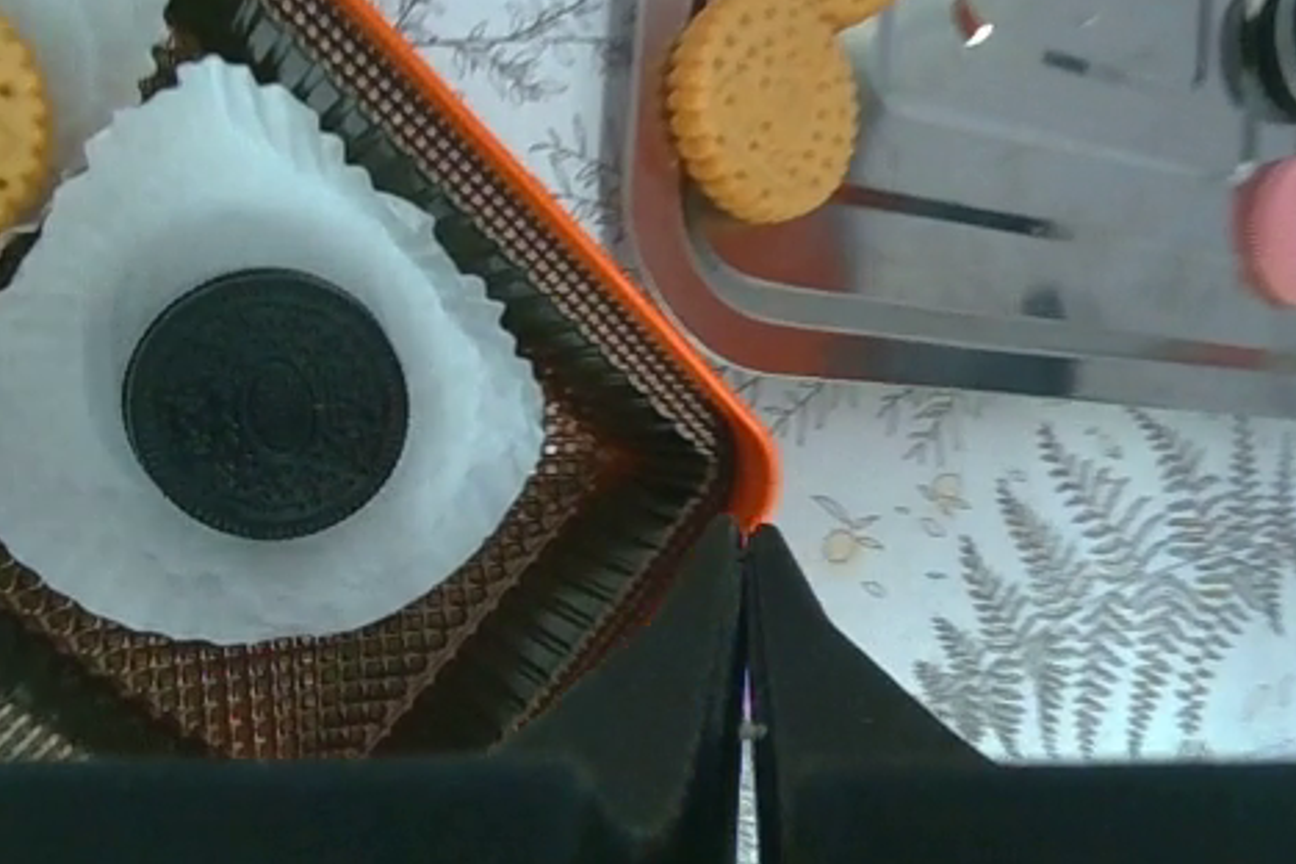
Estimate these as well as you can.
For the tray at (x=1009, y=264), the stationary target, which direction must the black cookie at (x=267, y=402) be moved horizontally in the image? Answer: right
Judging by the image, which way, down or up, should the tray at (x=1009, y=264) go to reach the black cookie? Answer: down
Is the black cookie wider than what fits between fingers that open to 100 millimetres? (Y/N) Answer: N
